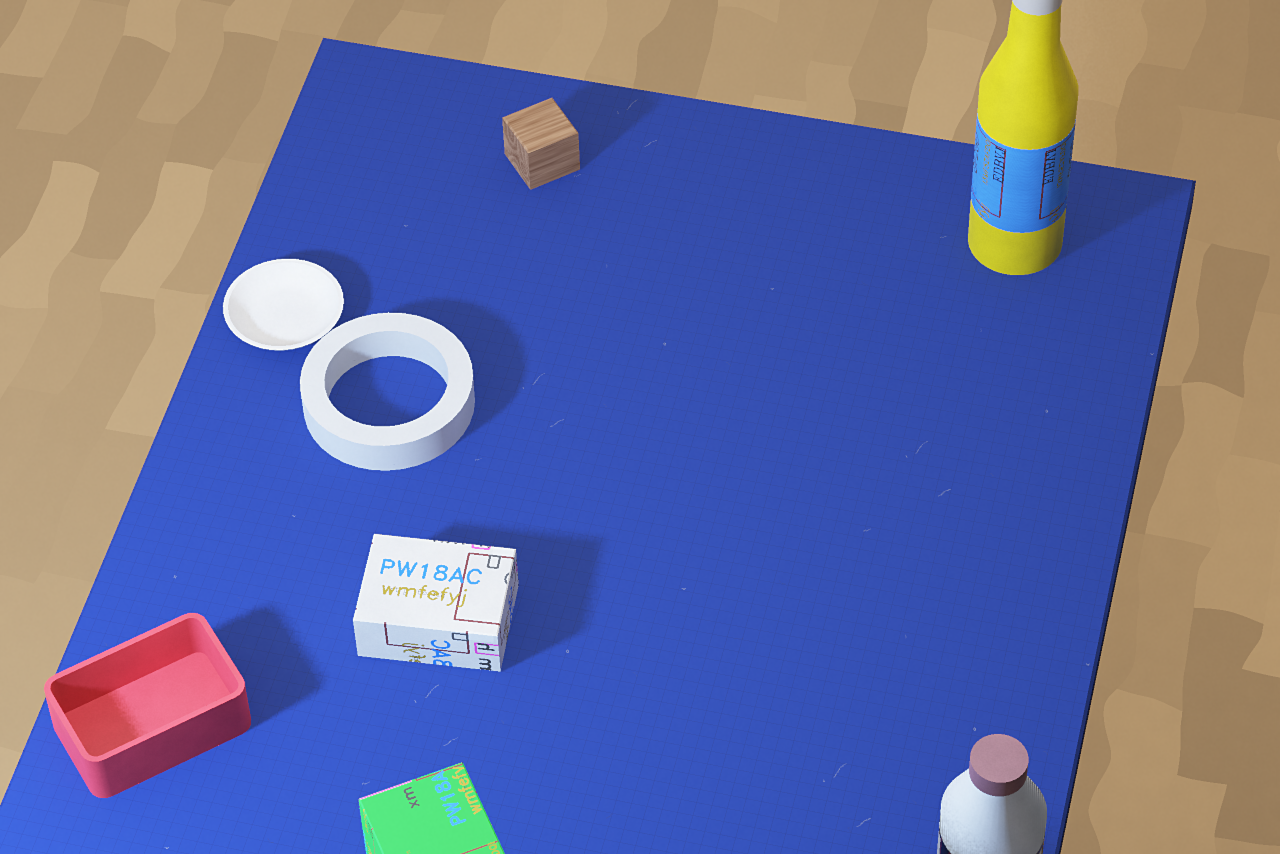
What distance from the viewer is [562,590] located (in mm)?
2145

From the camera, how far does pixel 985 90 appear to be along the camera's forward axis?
2196 mm

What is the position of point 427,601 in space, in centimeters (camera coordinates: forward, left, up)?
(209.6, 12.2, -10.1)

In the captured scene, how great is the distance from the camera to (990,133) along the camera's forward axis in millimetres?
2208

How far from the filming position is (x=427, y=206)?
2339 mm

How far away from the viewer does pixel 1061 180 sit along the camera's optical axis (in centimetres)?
223.9

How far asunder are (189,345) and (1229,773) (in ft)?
3.383

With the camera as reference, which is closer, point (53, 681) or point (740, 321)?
point (53, 681)

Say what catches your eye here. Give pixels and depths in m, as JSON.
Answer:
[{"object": "tray", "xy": [148, 705], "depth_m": 2.095}, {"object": "bowl", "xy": [283, 304], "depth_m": 2.284}]

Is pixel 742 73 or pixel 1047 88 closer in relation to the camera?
pixel 1047 88

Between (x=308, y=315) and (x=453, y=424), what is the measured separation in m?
0.139

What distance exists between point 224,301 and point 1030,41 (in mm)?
527

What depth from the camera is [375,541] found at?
2.124m

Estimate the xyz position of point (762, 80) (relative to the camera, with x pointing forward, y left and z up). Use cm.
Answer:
(356.3, -12.0, 33.9)

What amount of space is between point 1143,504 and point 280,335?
117.6 cm

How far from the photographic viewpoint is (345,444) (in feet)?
7.195

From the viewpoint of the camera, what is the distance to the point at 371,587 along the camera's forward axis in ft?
6.901

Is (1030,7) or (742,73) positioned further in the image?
(742,73)
